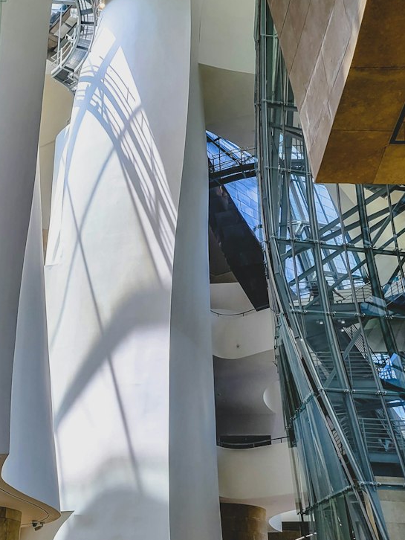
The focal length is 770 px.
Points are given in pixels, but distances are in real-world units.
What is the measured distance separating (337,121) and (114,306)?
47.1 ft

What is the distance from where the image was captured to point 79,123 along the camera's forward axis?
22.3 meters

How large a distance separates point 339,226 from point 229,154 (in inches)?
535

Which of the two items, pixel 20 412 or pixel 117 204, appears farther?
pixel 117 204

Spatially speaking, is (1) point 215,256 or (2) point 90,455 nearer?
(2) point 90,455

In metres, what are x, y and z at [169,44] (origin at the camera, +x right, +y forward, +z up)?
(-0.95, 22.05, 6.55)

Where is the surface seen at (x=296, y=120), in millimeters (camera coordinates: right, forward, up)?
(2101, 17423, 3365)

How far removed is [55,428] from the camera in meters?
18.5

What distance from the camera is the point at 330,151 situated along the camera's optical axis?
572 cm

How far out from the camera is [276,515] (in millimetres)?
24431

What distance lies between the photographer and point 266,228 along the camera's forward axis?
1802cm

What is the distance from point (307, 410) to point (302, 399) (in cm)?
29

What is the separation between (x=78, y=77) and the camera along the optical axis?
924 inches

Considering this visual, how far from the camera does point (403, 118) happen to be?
17.9ft

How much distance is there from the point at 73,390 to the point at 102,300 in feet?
7.88

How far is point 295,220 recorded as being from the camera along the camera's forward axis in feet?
55.7

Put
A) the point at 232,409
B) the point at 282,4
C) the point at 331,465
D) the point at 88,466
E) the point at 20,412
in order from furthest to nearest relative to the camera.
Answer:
the point at 232,409, the point at 88,466, the point at 331,465, the point at 20,412, the point at 282,4

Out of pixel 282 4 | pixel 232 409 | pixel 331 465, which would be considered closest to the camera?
pixel 282 4

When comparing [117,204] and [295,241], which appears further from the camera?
[117,204]

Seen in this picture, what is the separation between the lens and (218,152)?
29.8 meters

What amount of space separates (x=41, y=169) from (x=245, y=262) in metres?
8.47

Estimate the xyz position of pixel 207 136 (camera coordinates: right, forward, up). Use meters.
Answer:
(0.19, 29.52, 5.15)

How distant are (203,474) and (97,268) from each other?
5.80m
